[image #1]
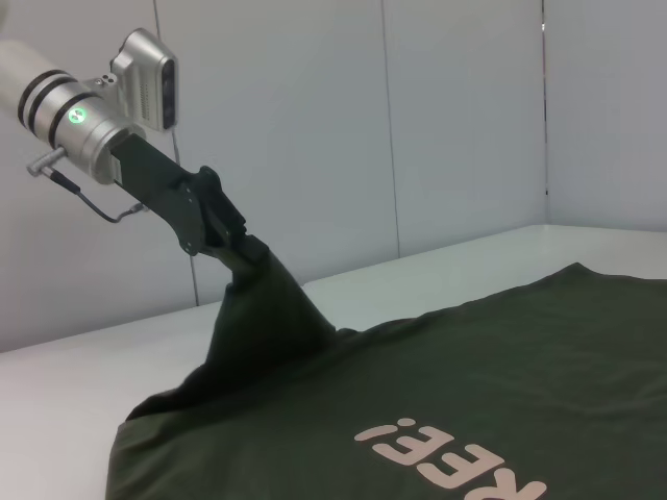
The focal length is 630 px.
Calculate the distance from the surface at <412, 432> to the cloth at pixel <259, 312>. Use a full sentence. Between the surface at <412, 432> and the cloth at pixel <259, 312>, the distance is 17.4 cm.
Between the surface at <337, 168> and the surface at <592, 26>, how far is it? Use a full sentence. The actual distance between the surface at <592, 26> and the surface at <337, 168> is close to 54.9 cm.
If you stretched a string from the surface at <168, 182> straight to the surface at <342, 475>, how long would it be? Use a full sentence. The straight-line distance between the surface at <168, 182> and the surface at <342, 475> is 26.8 cm.
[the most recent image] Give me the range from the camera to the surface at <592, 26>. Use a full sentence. The distance from the camera to the surface at <592, 26> is 114.8 cm.
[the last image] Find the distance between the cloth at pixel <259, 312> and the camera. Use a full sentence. The cloth at pixel <259, 312> lies at roughly 55.2 cm from the camera.
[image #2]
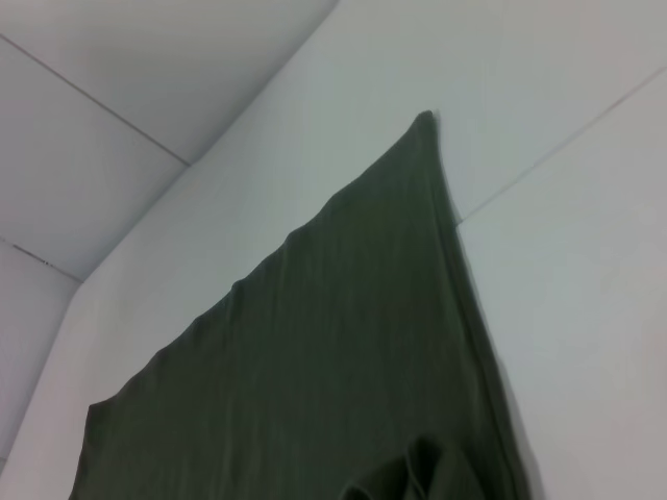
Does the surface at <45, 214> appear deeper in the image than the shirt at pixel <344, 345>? yes
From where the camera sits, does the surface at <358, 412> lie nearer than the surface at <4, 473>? yes
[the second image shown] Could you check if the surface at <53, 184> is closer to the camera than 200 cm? yes
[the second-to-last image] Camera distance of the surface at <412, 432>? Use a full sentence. The surface at <412, 432> is at a depth of 45.2 cm.
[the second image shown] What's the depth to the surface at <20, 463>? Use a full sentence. The photo places the surface at <20, 463> at a depth of 88.8 cm.
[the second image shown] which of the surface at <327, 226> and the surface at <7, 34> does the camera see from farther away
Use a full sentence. Between the surface at <327, 226> and the surface at <7, 34>, the more distant from the lens is the surface at <7, 34>.
